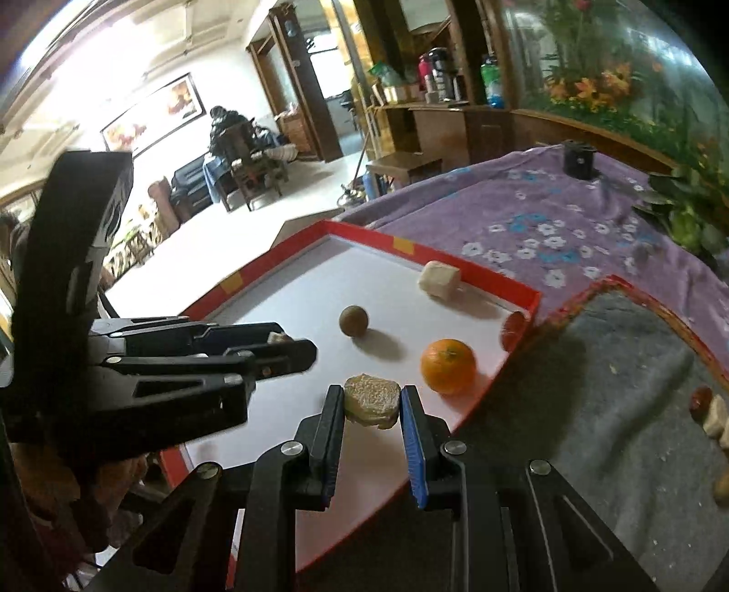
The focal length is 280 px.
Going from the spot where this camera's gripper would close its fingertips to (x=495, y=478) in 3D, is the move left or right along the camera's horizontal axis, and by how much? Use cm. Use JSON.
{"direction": "right", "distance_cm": 3.3}

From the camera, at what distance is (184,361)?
0.092 metres

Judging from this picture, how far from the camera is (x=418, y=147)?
185.6cm

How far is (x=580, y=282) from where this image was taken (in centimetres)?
20.3

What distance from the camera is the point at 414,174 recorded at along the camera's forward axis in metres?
1.211

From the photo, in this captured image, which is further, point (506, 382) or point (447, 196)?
point (447, 196)

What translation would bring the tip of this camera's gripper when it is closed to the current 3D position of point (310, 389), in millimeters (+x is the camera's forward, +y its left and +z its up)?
(56, 40, -8)

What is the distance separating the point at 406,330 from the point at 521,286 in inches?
3.63

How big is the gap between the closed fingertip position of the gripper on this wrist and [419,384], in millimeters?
53

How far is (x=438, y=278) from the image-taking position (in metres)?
0.210

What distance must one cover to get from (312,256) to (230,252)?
2.199 metres

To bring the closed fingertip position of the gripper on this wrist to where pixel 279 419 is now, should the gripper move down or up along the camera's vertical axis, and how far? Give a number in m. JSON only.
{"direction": "down", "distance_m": 0.027}

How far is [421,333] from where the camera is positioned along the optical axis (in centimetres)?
20.1

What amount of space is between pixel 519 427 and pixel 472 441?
0.030 m

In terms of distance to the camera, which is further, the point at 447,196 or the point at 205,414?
the point at 447,196

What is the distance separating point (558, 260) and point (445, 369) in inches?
7.33

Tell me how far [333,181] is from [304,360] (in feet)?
9.656

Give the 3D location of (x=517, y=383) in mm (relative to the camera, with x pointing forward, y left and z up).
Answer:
(159, -96, -38)

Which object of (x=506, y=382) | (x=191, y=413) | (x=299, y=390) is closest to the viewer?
(x=191, y=413)

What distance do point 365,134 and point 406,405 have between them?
7.676ft

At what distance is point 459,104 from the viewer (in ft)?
3.659

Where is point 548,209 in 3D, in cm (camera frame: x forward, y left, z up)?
(28.7, -23.4, 14.8)

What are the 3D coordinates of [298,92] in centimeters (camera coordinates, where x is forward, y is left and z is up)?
(256.6, 87.4, 291.2)

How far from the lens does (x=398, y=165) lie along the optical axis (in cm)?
127.0

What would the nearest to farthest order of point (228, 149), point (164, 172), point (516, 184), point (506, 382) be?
point (506, 382), point (516, 184), point (228, 149), point (164, 172)

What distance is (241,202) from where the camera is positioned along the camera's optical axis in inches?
119.29
